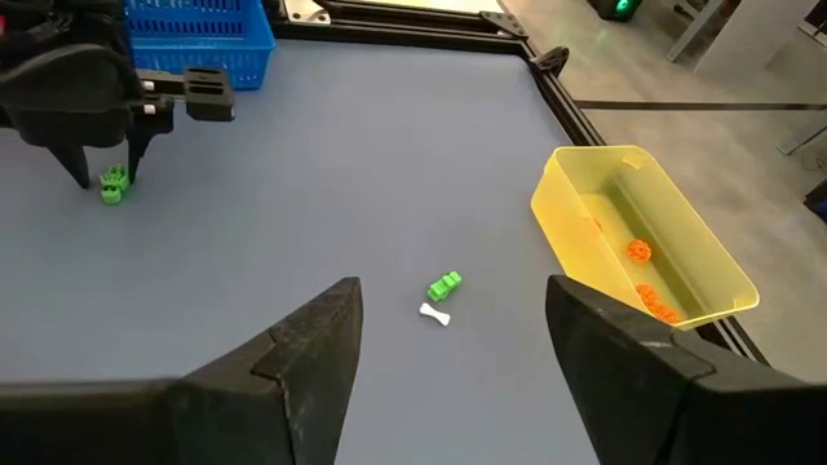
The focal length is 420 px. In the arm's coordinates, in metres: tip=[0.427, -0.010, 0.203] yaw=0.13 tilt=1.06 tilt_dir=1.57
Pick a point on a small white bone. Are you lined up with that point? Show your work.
Small white bone: at (427, 309)
Going straight down, the gripper lands at: (355, 458)
Offset right in the picture ≈ 0.047 m
Offset up in the picture ≈ 0.109 m
Picture right, in the arm's axes = (cos(yaw), sin(yaw)) = (cos(0.13), sin(0.13)) = (0.992, 0.130)
Picture up, in the arm's axes = (-sin(yaw), cos(yaw)) = (-0.130, 0.992)
Move = offset right * picture right + offset up * picture up = 0.047 * (0.992, 0.130) + 0.109 * (-0.130, 0.992) = (0.032, 0.114) m
New position = tip + move = (0.427, -0.010) + (0.032, 0.114) = (0.459, 0.104) m
Length of the move = sqrt(0.032^2 + 0.114^2) = 0.118 m
Lined up (within 0.02 m)? 0.118 >= 0.02, so no
